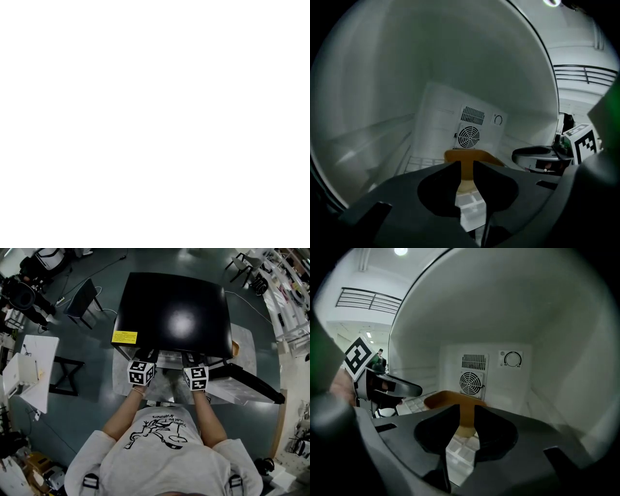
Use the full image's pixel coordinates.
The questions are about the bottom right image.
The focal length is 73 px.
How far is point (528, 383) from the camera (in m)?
0.153
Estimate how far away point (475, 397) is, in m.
0.241
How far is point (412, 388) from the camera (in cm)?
13.2
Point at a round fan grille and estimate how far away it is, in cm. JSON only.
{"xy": [471, 382], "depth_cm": 23.8}
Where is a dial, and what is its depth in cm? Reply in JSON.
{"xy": [513, 360], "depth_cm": 17.6}
